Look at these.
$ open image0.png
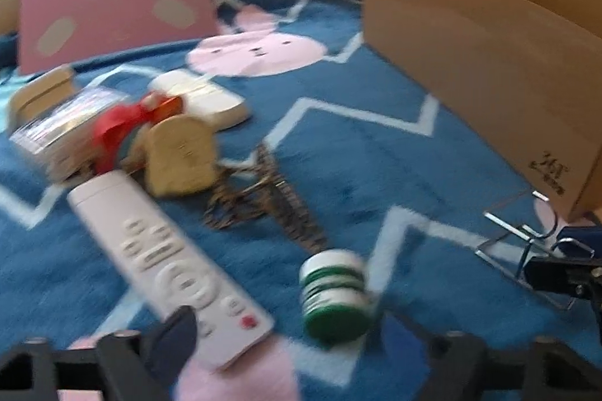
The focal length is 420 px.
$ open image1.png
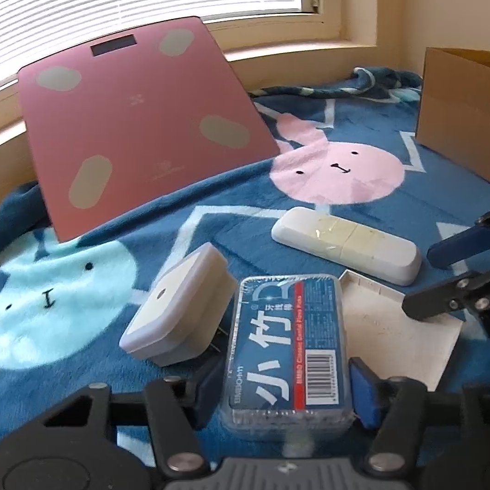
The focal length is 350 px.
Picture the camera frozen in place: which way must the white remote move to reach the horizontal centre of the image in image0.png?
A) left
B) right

B) right

